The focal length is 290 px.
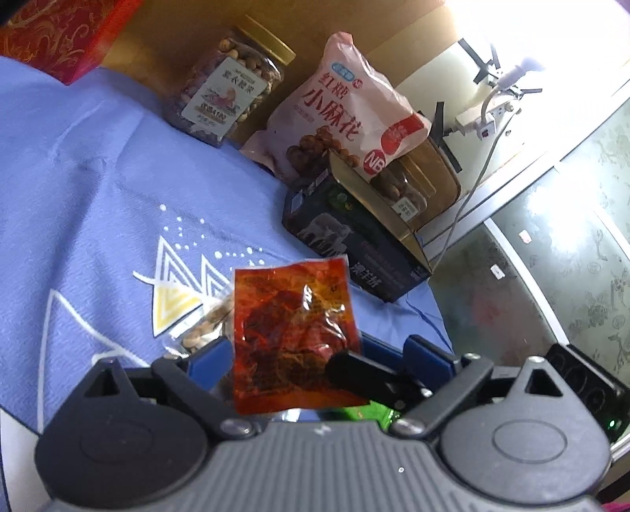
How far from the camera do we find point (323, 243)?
35.1 cm

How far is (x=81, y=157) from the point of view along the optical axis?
143mm

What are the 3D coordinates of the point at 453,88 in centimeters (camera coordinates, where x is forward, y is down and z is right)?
(44.6, -35.2, 25.3)

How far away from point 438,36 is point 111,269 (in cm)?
54.5

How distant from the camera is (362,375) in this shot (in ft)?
0.417

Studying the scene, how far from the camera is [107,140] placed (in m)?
0.172

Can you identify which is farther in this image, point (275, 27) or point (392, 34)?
point (392, 34)

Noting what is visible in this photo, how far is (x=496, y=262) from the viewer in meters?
0.643

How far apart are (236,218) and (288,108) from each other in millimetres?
210

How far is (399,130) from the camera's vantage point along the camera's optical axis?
1.432ft

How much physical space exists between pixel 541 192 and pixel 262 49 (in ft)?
2.376

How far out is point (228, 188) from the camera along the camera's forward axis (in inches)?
11.38

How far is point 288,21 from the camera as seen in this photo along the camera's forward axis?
290mm

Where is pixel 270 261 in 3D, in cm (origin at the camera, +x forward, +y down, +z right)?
(25.8, -0.8, -4.5)

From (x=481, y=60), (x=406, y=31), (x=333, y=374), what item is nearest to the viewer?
(x=333, y=374)

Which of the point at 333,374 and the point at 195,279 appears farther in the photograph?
the point at 195,279

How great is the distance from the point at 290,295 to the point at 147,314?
0.083 meters

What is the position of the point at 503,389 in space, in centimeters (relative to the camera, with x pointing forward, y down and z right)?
(7.5, 3.7, 5.8)

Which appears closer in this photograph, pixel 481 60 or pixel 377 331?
pixel 377 331

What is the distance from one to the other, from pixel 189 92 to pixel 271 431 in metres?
0.340

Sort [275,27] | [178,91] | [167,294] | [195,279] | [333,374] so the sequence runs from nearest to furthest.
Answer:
[333,374] < [167,294] < [195,279] < [178,91] < [275,27]

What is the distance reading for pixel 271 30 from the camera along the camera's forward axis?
295mm

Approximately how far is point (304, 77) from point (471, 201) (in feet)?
1.840
